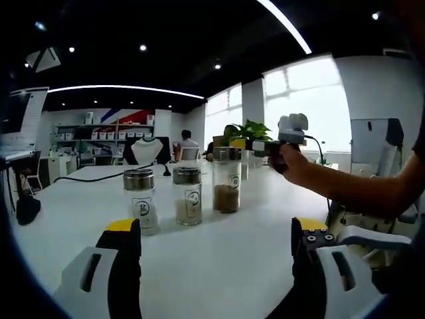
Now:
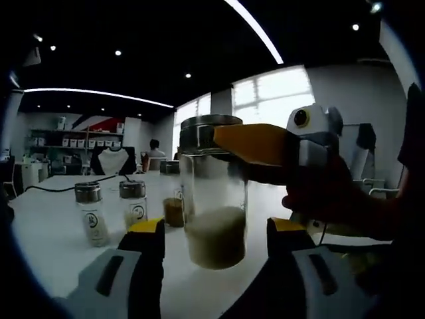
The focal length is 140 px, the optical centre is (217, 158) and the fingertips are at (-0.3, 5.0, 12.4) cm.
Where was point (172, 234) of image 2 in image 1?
[225, 220]
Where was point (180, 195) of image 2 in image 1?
[235, 181]
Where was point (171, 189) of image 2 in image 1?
[224, 175]
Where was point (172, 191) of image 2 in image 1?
[226, 178]
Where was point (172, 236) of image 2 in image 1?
[226, 222]
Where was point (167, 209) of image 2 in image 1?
[219, 196]
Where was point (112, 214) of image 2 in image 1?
[163, 201]
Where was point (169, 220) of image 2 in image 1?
[220, 207]
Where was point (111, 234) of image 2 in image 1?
[161, 223]
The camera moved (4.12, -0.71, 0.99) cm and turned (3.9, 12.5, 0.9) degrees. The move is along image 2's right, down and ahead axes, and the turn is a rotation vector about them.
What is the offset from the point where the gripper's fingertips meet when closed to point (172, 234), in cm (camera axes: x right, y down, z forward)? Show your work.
In image 1: (225, 220)
Lens distortion: too large to triangulate
Depth by eye ≈ 19.7 cm
Right of the camera ≈ -7.2 cm
Down from the camera ≈ 12.5 cm
From the fingertips = (right, down, depth) - fingertips = (-7.2, 12.5, 19.7) - (-0.3, 5.0, 12.4) = (-6.9, 7.5, 7.3) cm
Would the fingertips close on that exact spot? no
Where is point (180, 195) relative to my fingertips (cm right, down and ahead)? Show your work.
In image 1: (235, 181)
Lens distortion: too large to triangulate
Depth by eye ≈ 23.2 cm
Right of the camera ≈ -6.4 cm
Down from the camera ≈ 6.3 cm
From the fingertips = (right, down, depth) - fingertips = (-6.4, 6.3, 23.2) - (-0.3, 5.0, 12.4) = (-6.1, 1.3, 10.8) cm
Would the fingertips close on that exact spot? no
